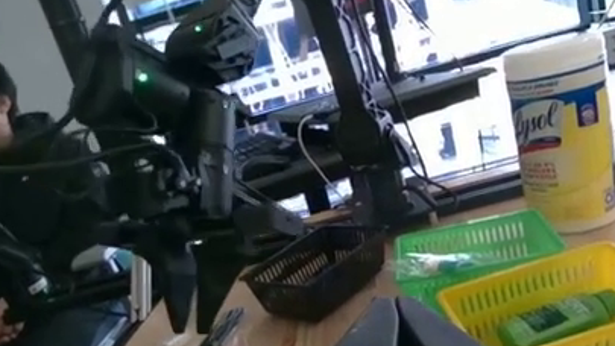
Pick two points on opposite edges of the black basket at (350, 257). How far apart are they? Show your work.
True size ≈ 16.0 cm
Edges: (265, 307), (383, 233)
Apparent size = √((383 - 265)² + (307 - 233)²) = 139 px
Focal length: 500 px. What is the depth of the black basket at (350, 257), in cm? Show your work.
Depth = focal length × true size / apparent size = 500 × 16.0 / 139 = 57.6 cm
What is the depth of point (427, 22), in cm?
328.9
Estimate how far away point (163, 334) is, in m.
0.59
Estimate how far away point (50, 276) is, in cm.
80.0
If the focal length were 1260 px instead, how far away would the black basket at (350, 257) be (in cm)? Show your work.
Depth = focal length × true size / apparent size = 1260 × 16.0 / 139 = 145.0 cm
